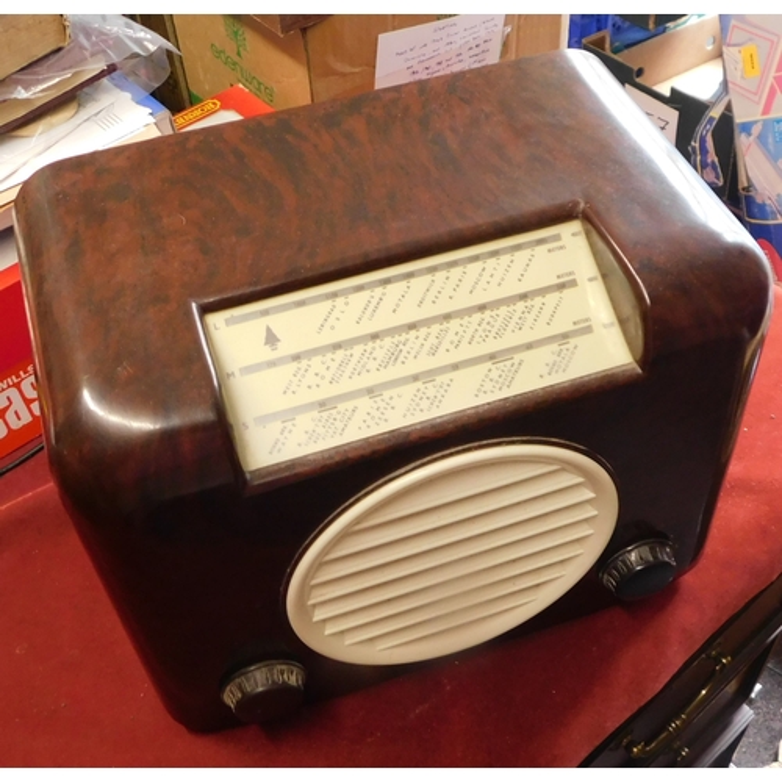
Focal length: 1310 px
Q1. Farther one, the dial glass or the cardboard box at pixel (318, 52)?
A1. the cardboard box

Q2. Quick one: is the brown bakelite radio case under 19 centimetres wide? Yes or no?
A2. no

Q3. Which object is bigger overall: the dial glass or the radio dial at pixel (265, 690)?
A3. the dial glass

